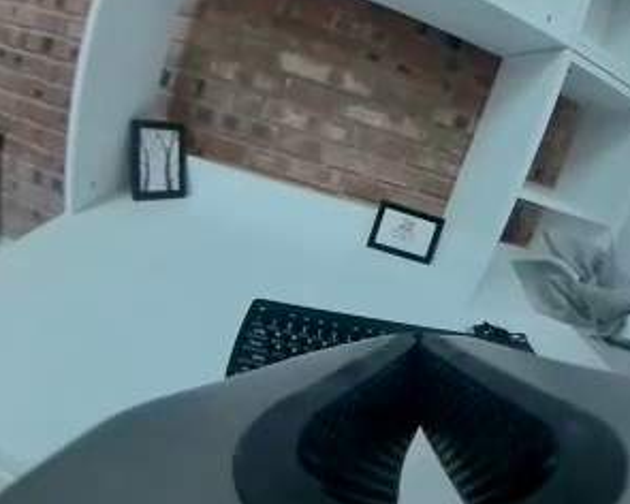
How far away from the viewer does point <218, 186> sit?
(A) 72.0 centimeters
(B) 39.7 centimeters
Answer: (A) 72.0 centimeters
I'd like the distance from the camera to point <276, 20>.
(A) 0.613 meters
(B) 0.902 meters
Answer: (A) 0.613 meters
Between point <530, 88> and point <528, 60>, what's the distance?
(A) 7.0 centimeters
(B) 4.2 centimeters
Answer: (A) 7.0 centimeters
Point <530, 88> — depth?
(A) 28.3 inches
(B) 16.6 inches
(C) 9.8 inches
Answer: (B) 16.6 inches
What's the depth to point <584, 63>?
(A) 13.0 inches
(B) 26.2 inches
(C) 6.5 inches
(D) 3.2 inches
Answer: (A) 13.0 inches
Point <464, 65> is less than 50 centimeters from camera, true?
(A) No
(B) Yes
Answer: (A) No
